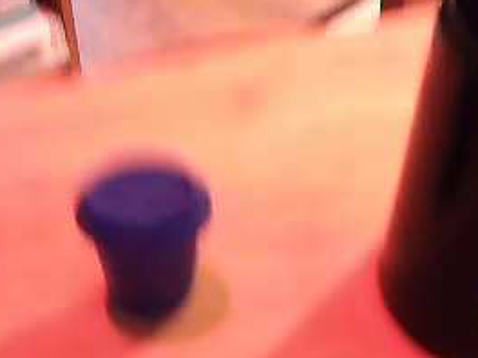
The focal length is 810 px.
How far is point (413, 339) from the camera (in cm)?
24.3
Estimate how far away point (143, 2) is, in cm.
161.3
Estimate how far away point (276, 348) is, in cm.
24.0
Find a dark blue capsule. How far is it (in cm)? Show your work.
Position in the image: (143, 234)
Edge pixels: (100, 260), (207, 221)
Apparent size = sqrt((207 - 100)^2 + (260 - 221)^2) = 114 px
Physical size: about 3.1 cm
Distance from the camera = focal length * physical size / apparent size = 810 * 3.1 / 114 = 22.0 cm
